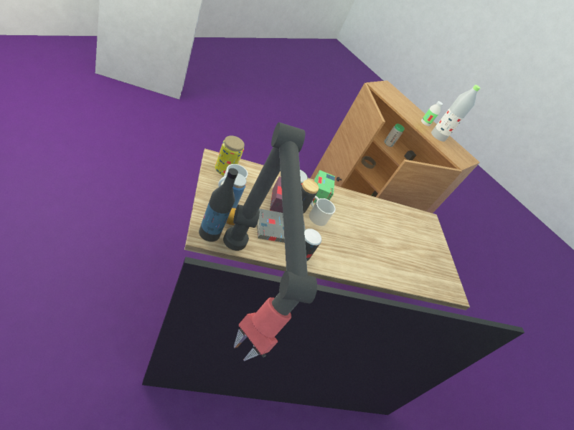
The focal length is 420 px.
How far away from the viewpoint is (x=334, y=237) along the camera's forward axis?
1.668 metres

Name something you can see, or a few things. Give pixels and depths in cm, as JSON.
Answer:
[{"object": "mug", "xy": [319, 215], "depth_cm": 164.2}, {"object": "jar", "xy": [229, 153], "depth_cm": 157.8}, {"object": "bottle", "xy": [219, 208], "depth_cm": 130.6}, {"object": "box", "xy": [324, 185], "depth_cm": 173.0}]

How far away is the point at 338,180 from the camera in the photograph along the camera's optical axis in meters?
2.405

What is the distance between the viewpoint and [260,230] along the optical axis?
1513 millimetres

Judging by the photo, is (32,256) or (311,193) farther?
(32,256)

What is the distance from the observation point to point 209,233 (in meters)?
1.390

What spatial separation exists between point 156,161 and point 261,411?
5.209ft

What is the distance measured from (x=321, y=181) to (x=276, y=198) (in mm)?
254

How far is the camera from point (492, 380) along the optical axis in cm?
244.1

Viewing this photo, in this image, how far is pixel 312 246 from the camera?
144.8 centimetres

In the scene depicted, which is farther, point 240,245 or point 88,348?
point 88,348

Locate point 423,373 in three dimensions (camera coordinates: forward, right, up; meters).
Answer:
(1.680, 0.552, -0.639)

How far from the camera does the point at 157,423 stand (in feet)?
5.431

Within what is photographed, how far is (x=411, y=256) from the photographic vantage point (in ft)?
5.802

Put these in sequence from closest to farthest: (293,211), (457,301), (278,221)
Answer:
(293,211)
(278,221)
(457,301)

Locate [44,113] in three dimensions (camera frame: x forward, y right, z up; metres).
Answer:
(2.517, -1.469, 0.614)

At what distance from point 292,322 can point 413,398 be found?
0.897m

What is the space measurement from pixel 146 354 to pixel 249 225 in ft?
2.895
